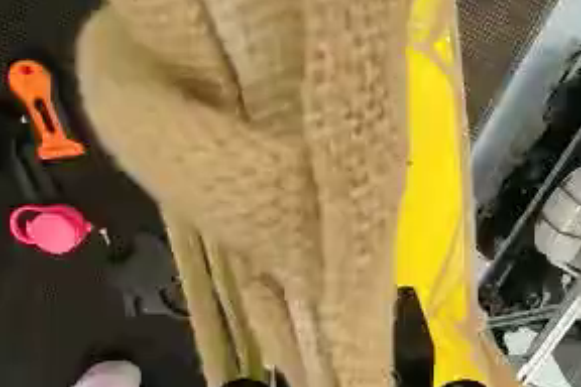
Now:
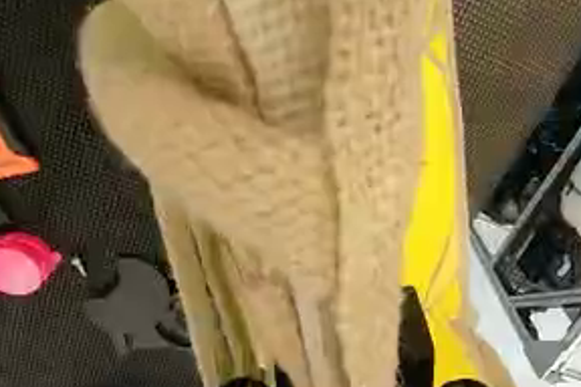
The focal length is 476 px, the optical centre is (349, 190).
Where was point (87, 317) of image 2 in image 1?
[106, 279]
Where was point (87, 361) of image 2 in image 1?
[102, 320]
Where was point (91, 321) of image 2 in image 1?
[109, 283]
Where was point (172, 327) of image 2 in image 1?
[173, 296]
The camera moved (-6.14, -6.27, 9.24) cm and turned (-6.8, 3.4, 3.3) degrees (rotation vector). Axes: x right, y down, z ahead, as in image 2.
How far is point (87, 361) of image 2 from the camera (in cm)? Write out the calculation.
Match in image 1: (102, 320)
Lens distortion: small
Corrected for the turn = (102, 320) rotated by (6.8, -3.4, -3.3) degrees = (79, 279)
Shift in y = 279 - 361 = -82 px
Pixels from centre = 279 - 190 = 89 px
Depth = (focal length * move down - pixels from centre * move ahead) / shift = (476 * (-6.27) - 89 * 9.24) / (-82) = (-2984.52 - 822.36) / (-82) = -3806.88 / (-82) = 46.4 cm
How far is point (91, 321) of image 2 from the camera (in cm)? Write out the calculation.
Match in image 1: (109, 283)
Lens distortion: small
Corrected for the turn = (109, 283) rotated by (6.8, -3.4, -3.3) degrees = (81, 242)
Shift in y = 242 - 321 = -79 px
Pixels from centre = 242 - 190 = 52 px
Depth = (focal length * move down - pixels from centre * move ahead) / shift = (476 * (-6.27) - 52 * 9.24) / (-79) = (-2984.52 - 480.48) / (-79) = -3465 / (-79) = 43.9 cm
